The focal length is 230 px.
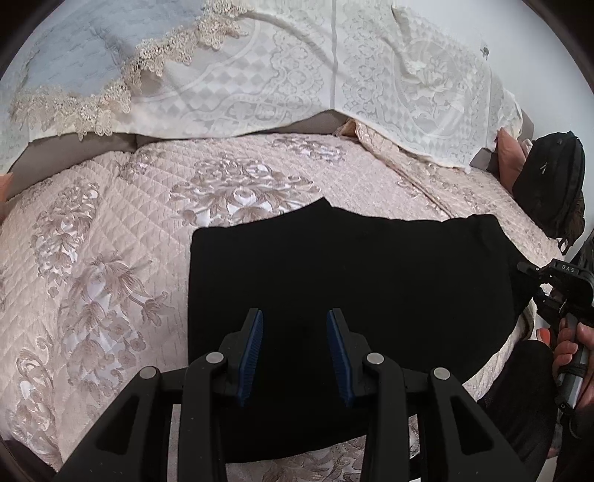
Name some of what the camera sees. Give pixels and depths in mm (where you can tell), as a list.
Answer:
- quilted beige bedspread (111,260): 191 mm
- black backpack (550,185)
- black pants (353,282): 197 mm
- white lace cover (297,74)

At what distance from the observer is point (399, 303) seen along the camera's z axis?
0.608ft

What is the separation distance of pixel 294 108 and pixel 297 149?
0.13 meters

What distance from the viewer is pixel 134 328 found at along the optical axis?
0.15 m

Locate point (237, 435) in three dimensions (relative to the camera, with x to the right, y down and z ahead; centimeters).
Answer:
(-3.4, 11.2, 10.6)

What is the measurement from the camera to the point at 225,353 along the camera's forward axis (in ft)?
0.28

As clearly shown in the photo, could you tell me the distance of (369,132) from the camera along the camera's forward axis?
0.49m

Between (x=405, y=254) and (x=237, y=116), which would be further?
(x=237, y=116)

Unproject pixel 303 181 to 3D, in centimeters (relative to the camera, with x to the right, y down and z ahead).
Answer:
(1.5, -10.8, 32.5)

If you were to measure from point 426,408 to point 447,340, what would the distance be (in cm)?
14.0

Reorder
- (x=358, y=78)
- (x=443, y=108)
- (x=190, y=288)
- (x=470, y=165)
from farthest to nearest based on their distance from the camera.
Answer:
(x=470, y=165), (x=443, y=108), (x=358, y=78), (x=190, y=288)

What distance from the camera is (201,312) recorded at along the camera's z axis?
0.16 m

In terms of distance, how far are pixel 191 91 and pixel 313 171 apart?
32.6 cm

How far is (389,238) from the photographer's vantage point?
24.1 centimetres

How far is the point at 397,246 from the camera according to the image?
0.23 m

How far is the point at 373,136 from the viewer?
49.1 cm

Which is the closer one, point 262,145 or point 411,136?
point 262,145

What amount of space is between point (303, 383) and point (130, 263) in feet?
0.65
